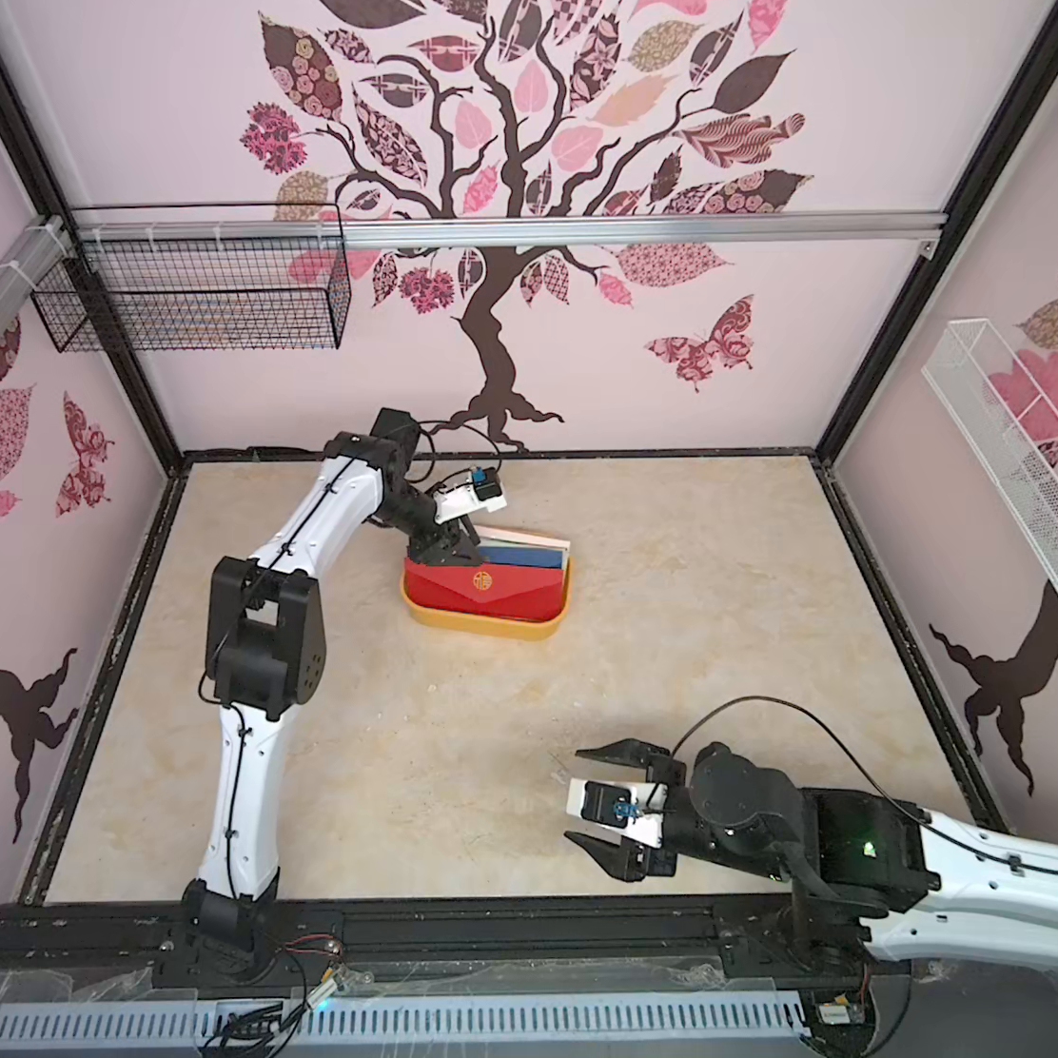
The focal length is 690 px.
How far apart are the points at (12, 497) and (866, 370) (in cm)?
125.4
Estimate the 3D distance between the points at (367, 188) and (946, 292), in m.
0.831
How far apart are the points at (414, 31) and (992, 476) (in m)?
0.863
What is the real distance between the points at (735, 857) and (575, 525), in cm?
63.1
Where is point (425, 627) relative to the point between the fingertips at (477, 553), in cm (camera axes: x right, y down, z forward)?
-7.4, 11.0, 4.9
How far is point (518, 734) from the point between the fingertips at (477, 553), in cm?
24.6
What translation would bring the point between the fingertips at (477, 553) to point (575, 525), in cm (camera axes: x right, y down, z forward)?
16.4, -3.6, 18.8
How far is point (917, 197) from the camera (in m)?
0.941
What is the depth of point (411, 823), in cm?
84.2
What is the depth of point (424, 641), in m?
1.000
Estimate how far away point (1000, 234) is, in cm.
89.8
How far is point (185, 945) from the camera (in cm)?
74.9
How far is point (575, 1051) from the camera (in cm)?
70.5
